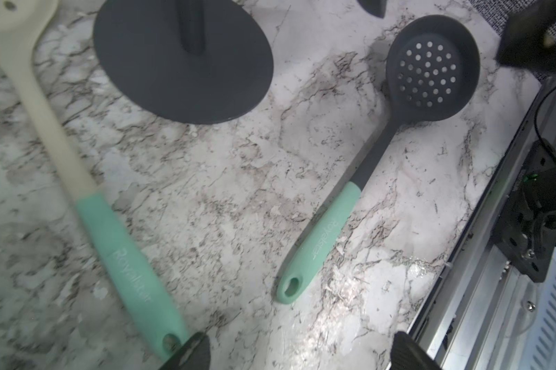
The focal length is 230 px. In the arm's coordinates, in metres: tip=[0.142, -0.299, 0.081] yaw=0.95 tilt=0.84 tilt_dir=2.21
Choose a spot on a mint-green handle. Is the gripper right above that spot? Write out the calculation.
Mint-green handle: pixel (305, 263)
Where the gripper would land: (263, 321)
Gap right in the picture ~ 0.028 m
Gap up in the picture ~ 0.038 m
Picture right, in the arm's axes = (cos(yaw), sin(yaw)) = (cos(0.95), sin(0.95)) = (0.582, 0.813)
Picture up, in the arm's axes = (-sin(yaw), cos(yaw)) = (-0.813, 0.582)
Move = gap right * picture right + gap up * picture up = 0.028 * (0.582, 0.813) + 0.038 * (-0.813, 0.582) = (-0.015, 0.045) m
Goal = tip + move = (0.142, -0.299) + (-0.015, 0.045) = (0.127, -0.254) m
Distance to move = sqrt((-0.015)**2 + 0.045**2) = 0.047 m
Lined up (within 0.02 m)? 0.047 >= 0.02, so no
